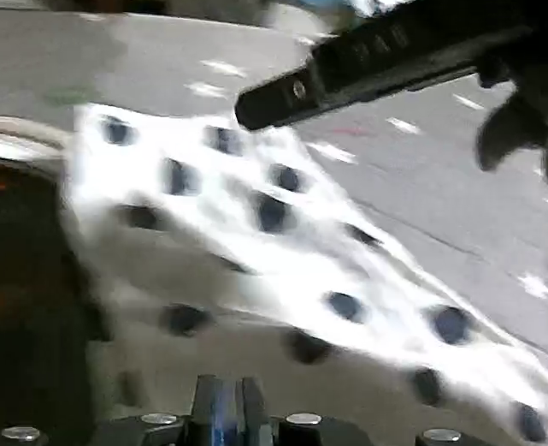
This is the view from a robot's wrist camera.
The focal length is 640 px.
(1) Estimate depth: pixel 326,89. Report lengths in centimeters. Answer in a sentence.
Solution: The camera is 21.2 cm from pixel 326,89.
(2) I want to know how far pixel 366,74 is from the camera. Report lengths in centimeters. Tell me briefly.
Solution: Maybe 20.0 cm.
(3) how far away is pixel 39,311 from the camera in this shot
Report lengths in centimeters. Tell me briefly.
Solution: Close to 24.9 cm.
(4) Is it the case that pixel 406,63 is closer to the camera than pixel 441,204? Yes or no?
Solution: yes
